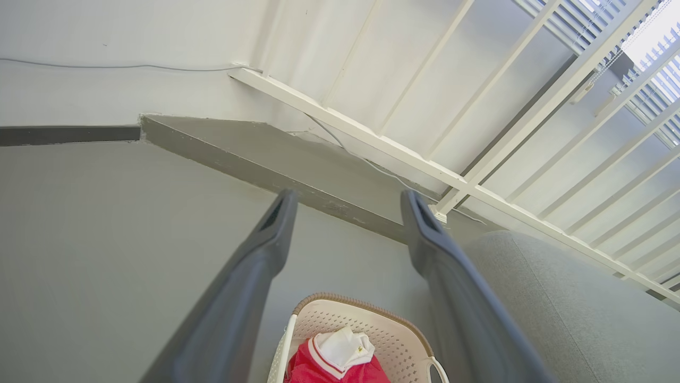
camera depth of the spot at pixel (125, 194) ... 21.3 in.
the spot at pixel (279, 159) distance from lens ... 30.5 in.
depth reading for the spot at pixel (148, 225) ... 20.5 in.
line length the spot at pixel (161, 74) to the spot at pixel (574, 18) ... 42.4 in.
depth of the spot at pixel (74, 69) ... 18.6 in.
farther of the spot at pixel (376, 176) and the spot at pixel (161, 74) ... The spot at pixel (376, 176).
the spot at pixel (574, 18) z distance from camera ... 26.5 in.
